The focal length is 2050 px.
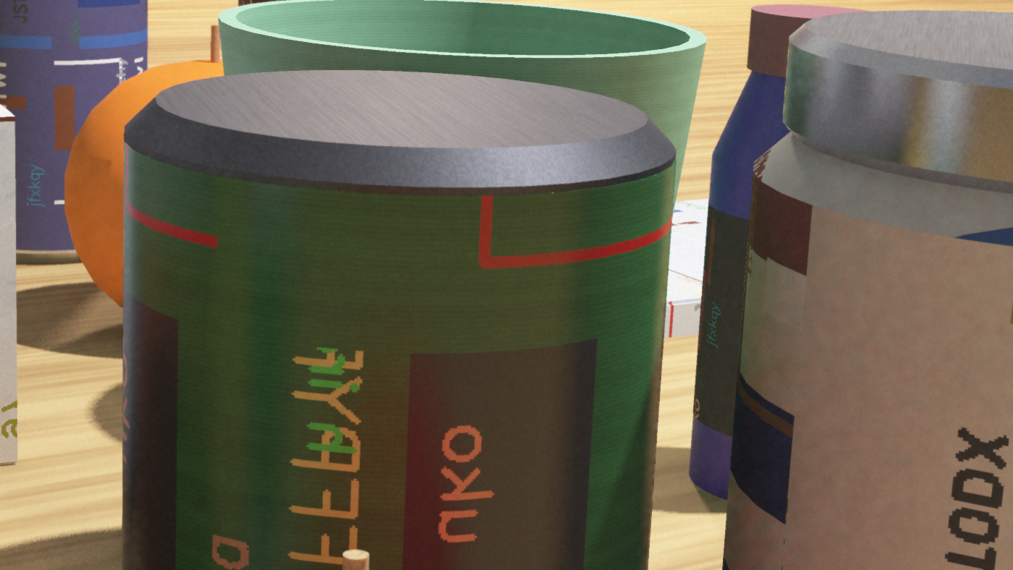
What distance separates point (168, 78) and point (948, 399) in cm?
34.1

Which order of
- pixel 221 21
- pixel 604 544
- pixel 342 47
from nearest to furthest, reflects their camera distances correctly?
pixel 604 544
pixel 342 47
pixel 221 21

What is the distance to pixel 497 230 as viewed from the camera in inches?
9.62

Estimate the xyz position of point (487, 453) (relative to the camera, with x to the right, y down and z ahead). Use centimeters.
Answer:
(-0.2, 2.1, 25.1)

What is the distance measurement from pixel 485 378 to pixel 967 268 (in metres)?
0.059

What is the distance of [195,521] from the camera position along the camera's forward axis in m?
0.259

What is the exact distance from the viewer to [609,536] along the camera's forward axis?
267mm

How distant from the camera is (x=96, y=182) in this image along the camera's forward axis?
1.777 feet

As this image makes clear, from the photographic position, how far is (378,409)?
0.247 meters

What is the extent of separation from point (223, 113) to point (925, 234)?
0.089 metres

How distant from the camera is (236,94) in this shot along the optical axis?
10.92 inches

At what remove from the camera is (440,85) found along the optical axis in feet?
0.967

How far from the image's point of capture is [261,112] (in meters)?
0.263

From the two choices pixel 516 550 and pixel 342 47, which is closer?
pixel 516 550

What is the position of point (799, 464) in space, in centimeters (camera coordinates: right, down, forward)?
(3.8, 2.3, 26.6)

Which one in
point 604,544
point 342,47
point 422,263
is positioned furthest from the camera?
point 342,47

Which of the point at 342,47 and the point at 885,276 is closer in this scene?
the point at 885,276

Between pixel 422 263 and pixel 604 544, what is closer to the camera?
pixel 422 263

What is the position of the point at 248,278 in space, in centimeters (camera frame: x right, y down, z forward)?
(-3.1, -0.1, 24.7)

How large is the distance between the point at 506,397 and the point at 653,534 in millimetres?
190

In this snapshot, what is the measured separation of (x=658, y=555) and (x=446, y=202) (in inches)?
7.69

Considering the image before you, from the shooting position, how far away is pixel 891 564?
0.256m
